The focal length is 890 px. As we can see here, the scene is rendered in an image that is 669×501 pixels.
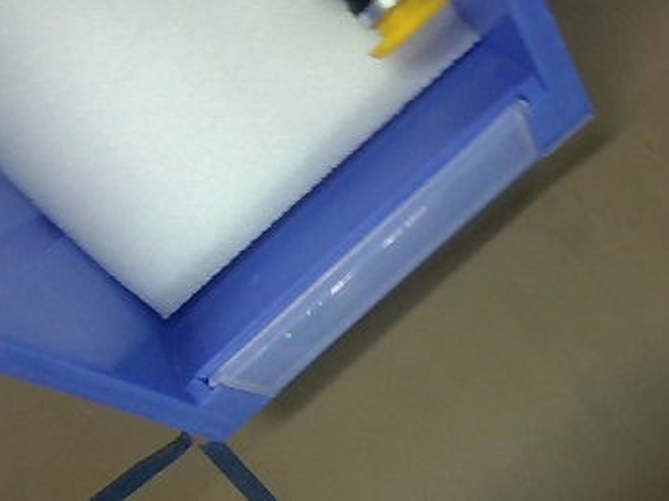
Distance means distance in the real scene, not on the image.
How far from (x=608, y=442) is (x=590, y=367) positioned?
1.52 inches

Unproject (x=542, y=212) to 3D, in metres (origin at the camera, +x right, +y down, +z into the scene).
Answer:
(0.091, -0.016, 0.382)

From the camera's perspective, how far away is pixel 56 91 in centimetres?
34.4

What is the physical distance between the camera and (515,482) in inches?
16.46

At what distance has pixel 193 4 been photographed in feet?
1.11

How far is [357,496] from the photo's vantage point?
1.376 ft

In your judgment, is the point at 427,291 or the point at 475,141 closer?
the point at 475,141

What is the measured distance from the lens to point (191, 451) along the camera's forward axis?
0.41 m

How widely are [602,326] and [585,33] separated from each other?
0.426ft

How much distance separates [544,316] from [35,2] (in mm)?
243

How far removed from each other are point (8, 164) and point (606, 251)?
0.25 metres

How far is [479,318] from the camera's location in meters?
0.39

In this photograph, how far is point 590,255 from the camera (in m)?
0.39

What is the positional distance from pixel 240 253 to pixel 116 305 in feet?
0.17

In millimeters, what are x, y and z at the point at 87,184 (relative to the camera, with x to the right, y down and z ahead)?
(-94, -26, 353)

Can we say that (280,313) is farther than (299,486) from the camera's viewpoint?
No

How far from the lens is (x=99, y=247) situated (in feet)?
1.18

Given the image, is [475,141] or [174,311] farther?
[174,311]

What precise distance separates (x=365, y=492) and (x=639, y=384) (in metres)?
0.14

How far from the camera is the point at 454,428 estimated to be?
0.41m

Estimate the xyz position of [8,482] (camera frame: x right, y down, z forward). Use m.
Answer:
(-0.145, 0.104, 0.416)
